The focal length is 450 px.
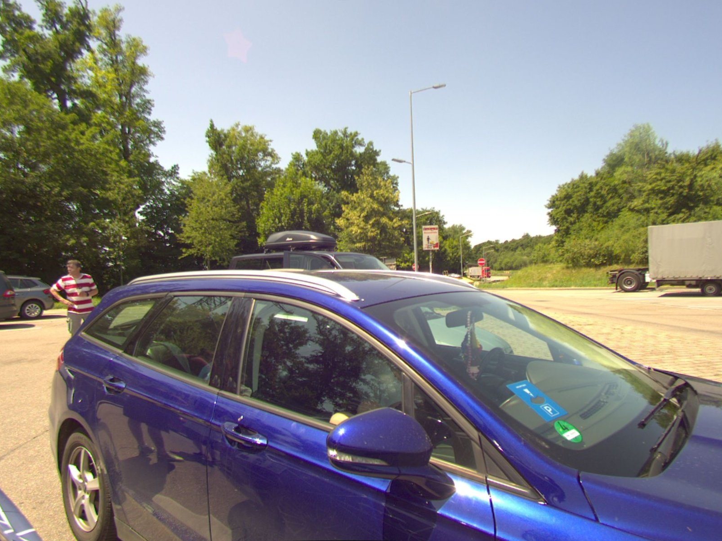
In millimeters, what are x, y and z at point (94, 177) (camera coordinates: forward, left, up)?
(27211, 16427, 5578)

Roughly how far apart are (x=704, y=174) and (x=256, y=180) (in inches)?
1594

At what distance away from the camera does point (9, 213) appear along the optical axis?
2469 centimetres

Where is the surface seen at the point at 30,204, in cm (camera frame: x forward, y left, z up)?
(2511, 1894, 371)

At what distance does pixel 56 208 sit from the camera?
966 inches

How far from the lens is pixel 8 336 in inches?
443

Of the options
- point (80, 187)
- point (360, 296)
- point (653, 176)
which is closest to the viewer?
point (360, 296)

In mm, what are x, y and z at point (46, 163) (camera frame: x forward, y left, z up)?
(26823, 19226, 6365)

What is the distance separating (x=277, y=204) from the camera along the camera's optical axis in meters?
35.0

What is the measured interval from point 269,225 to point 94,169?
39.6 feet

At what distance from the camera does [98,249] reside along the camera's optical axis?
27225 mm

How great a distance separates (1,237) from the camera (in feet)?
74.8

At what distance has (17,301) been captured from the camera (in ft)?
50.0

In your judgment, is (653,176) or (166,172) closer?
(653,176)

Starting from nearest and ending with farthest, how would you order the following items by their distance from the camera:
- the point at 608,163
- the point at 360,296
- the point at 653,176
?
the point at 360,296 → the point at 653,176 → the point at 608,163

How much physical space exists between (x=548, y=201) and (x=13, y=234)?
157ft

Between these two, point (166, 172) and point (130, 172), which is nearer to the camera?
point (130, 172)

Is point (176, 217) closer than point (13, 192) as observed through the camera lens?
No

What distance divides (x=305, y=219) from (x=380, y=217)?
36.9 ft

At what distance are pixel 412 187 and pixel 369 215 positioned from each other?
4034 mm

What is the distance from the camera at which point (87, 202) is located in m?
26.9

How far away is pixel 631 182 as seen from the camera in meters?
47.8

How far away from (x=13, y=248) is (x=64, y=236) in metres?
2.51
